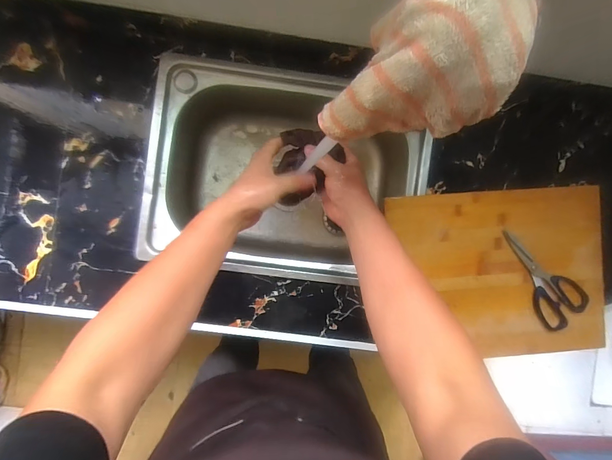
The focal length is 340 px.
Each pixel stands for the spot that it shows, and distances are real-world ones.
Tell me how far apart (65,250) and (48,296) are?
0.079 m

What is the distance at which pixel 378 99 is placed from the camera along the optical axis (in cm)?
27.9

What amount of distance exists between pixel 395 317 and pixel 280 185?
0.212 metres

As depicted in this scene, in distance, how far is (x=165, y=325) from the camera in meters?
0.338

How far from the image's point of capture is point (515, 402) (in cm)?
136.2

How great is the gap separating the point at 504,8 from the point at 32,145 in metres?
0.631

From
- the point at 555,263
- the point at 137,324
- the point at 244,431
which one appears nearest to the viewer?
the point at 137,324

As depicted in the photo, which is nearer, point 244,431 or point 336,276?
point 244,431

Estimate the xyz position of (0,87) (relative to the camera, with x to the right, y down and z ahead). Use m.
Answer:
(-0.455, -0.212, 0.506)

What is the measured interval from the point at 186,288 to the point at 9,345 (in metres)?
1.299

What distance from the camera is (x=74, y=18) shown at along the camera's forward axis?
0.482 metres

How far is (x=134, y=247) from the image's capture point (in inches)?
21.96

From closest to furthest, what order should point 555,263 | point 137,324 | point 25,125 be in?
1. point 137,324
2. point 25,125
3. point 555,263

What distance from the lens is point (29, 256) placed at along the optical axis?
1.757 ft

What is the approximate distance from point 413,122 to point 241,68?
36.1cm

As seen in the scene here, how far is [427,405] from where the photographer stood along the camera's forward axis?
1.033 ft

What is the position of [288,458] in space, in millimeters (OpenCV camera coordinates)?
(-16, 206, 306)

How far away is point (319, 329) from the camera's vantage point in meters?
0.586

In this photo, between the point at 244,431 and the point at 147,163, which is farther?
the point at 147,163

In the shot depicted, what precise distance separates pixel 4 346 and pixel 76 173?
1.084 m

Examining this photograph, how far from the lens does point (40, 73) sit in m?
0.514

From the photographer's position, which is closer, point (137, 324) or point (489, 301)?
point (137, 324)

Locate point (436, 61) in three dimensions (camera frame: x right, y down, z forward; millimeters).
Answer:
(94, -121, 245)
